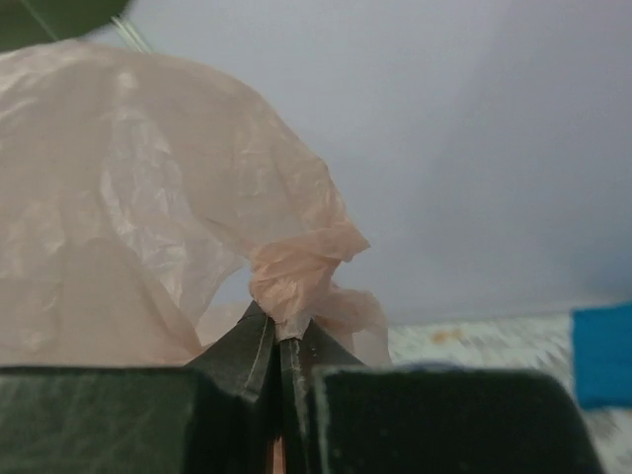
depth of the surface at (310, 26)	700 mm
the surface at (513, 56) z distance from camera	589 mm
the surface at (462, 238)/the surface at (594, 66) farther from lens	The surface at (462, 238)
the surface at (388, 243) depth (from camera)	919 mm
